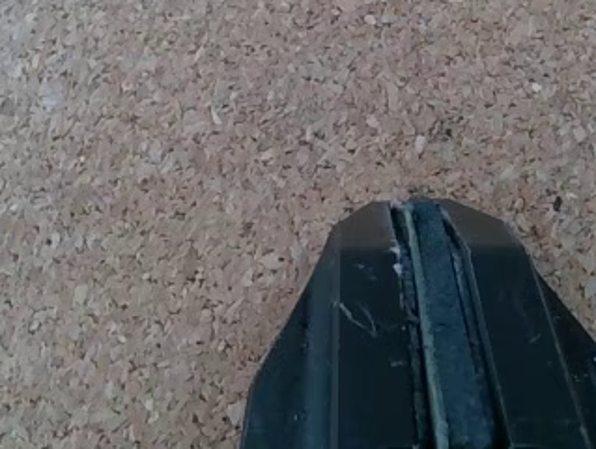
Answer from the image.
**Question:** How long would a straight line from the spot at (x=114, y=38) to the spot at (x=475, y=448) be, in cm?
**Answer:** 10cm

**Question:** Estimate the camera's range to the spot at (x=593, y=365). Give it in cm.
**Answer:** 7cm

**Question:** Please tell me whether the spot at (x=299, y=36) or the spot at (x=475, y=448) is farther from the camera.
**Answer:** The spot at (x=299, y=36)

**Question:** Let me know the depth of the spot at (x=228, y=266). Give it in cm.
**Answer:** 11cm

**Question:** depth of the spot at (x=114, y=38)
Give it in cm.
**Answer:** 13cm

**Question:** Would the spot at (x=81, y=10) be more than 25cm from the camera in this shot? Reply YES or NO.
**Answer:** NO

